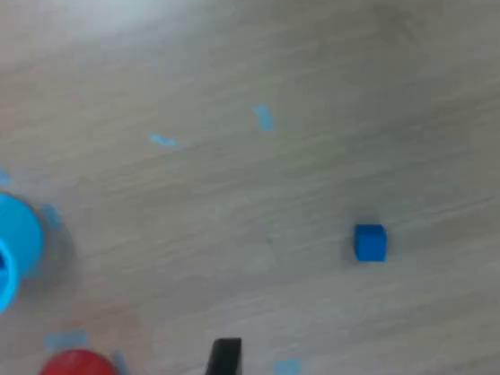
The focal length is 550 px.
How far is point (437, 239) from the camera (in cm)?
51.7
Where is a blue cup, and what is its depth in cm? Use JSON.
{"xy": [21, 229], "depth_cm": 46.9}
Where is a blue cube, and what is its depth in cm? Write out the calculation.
Position in the image: (370, 236)
Opposite edges: (370, 224), (370, 261)
Span in the image = 261 - 224 = 37 px
Actual span ~ 3.4 cm
Distance = focal length * actual span / span in the image = 550 * 3.4 / 37 = 50.5 cm
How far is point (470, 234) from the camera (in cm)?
51.5
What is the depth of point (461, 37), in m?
0.461
